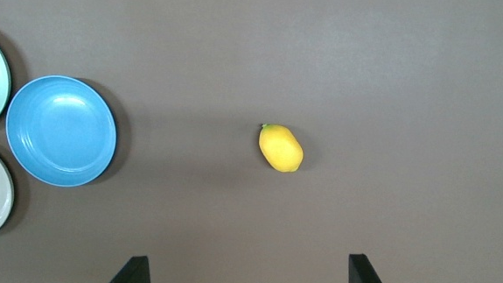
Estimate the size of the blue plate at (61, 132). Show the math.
Actual size: about 19.5 cm
Opposite edges: (61, 76), (61, 186)
Size in pixels = 186 - 76 = 110 px
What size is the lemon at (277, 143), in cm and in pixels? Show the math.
Actual size: about 9.1 cm
Opposite edges: (265, 124), (295, 170)
Size in pixels = sqrt((295 - 265)^2 + (170 - 124)^2) = 55 px
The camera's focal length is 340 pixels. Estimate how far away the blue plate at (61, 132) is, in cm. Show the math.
Distance = focal length * actual size / size in pixels = 340 * 19.5 / 110 = 60.3 cm
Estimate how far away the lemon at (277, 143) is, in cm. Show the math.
Distance = focal length * actual size / size in pixels = 340 * 9.1 / 55 = 56.3 cm
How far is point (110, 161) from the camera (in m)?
0.615
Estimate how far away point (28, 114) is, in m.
0.593
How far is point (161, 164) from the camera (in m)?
0.614
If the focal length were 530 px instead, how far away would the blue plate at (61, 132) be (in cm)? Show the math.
Distance = focal length * actual size / size in pixels = 530 * 19.5 / 110 = 94.0 cm
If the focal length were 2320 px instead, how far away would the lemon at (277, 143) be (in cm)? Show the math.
Distance = focal length * actual size / size in pixels = 2320 * 9.1 / 55 = 383.9 cm
